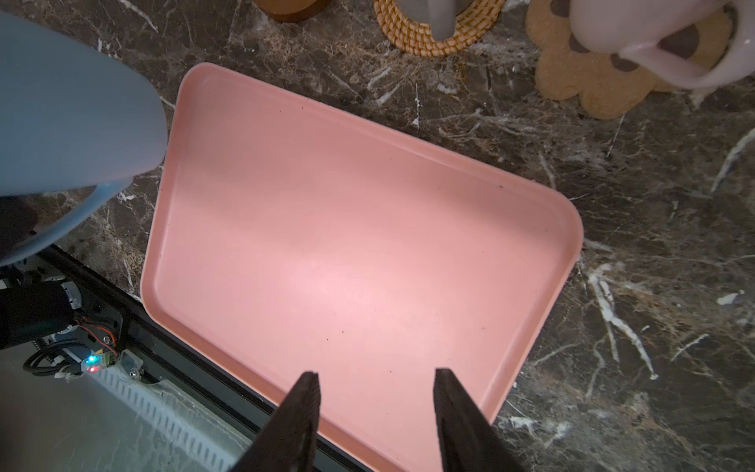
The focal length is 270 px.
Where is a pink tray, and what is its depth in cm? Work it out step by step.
Pixel: (350, 254)
Endpoints: (155, 212), (527, 353)
Apparent size = sqrt((527 - 155)**2 + (353 - 212)**2) = 398 px
Real size ~ 38.5 cm
Distance from the camera = focal length * real size / apparent size = 270 * 38.5 / 398 = 26.1 cm
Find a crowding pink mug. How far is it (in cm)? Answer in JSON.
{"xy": [622, 26], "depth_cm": 14.3}
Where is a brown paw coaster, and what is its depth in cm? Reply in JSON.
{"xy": [612, 84], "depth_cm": 17.9}
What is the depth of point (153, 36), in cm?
28.6
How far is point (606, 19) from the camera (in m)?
0.147
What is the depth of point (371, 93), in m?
0.229
